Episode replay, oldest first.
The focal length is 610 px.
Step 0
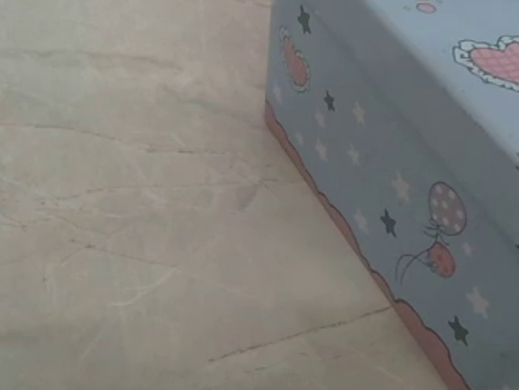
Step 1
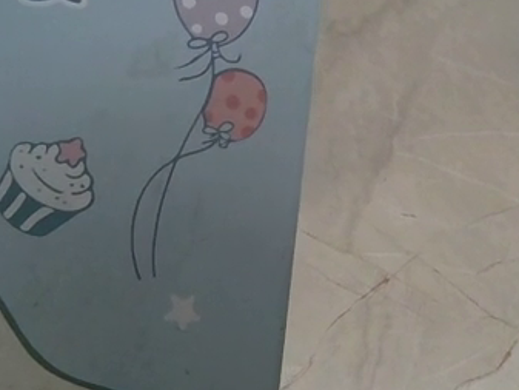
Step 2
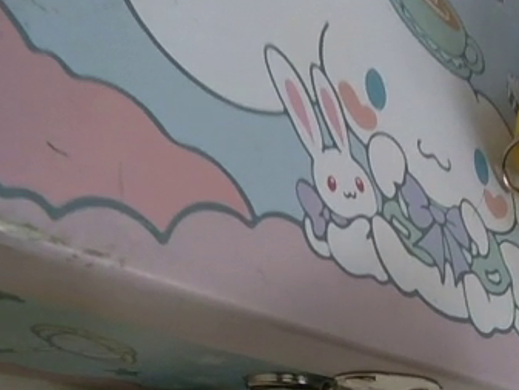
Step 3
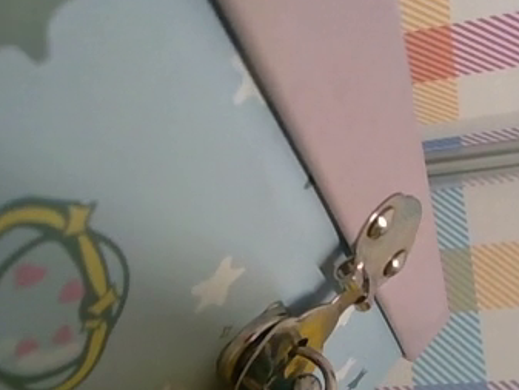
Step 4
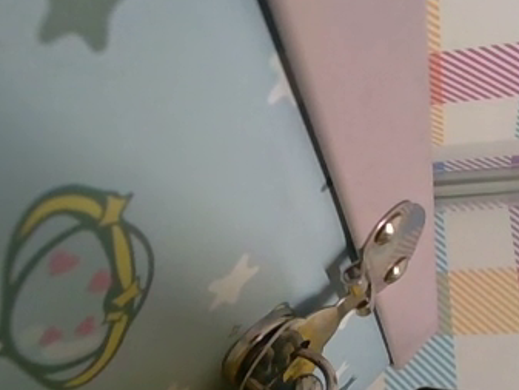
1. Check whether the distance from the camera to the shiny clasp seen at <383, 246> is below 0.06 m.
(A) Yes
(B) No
(B) No
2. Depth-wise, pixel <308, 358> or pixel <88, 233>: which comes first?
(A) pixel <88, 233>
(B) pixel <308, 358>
(A) pixel <88, 233>
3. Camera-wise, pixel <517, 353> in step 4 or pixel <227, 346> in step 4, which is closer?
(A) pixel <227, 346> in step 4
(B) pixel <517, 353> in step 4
(A) pixel <227, 346> in step 4
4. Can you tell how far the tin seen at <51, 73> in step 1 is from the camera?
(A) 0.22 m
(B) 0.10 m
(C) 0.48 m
(B) 0.10 m
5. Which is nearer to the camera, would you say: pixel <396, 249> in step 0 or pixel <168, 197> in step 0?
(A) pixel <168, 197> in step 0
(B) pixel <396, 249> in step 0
(B) pixel <396, 249> in step 0
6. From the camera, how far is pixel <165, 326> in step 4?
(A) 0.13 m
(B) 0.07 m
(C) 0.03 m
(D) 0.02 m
(B) 0.07 m
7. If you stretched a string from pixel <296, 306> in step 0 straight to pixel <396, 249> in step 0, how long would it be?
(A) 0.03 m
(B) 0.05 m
(A) 0.03 m
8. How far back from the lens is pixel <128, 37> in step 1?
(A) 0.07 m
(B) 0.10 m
(B) 0.10 m
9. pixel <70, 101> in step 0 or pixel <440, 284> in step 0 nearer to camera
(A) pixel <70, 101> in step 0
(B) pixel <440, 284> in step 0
(B) pixel <440, 284> in step 0
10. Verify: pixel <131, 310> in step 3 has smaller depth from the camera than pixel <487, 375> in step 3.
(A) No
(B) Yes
(B) Yes
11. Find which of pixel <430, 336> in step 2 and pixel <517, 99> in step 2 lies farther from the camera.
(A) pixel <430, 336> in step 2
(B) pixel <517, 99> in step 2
(B) pixel <517, 99> in step 2
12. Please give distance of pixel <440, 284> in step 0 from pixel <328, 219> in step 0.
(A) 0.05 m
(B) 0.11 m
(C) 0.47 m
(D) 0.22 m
(A) 0.05 m
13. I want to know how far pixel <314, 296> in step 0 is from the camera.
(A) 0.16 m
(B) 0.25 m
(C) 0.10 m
(A) 0.16 m
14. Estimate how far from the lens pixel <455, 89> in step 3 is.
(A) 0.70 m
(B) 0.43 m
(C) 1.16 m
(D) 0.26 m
(A) 0.70 m
